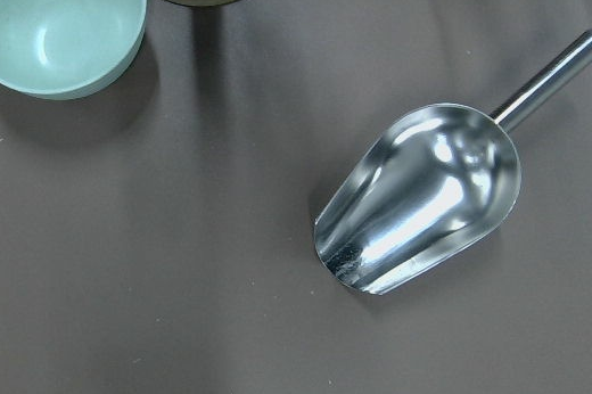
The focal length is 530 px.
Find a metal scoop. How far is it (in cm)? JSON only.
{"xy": [436, 185], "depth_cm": 37.1}
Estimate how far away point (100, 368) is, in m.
0.382
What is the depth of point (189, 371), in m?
0.379
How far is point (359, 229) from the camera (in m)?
0.374
